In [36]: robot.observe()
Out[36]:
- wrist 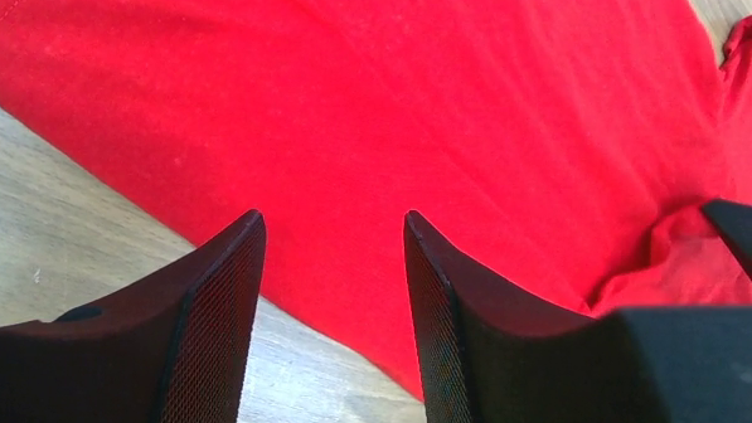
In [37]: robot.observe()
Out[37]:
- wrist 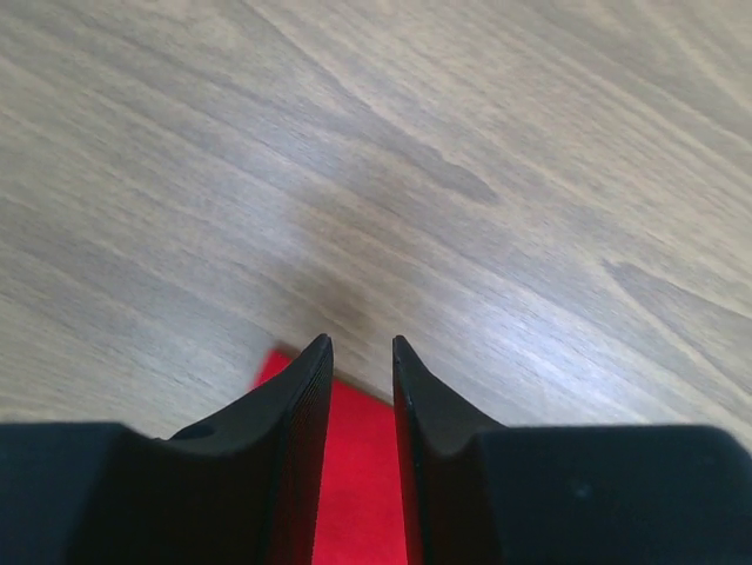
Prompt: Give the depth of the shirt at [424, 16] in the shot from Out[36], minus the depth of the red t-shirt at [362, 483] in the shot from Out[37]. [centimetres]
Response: 8 cm.

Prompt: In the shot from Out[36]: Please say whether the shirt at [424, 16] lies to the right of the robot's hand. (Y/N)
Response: Y.

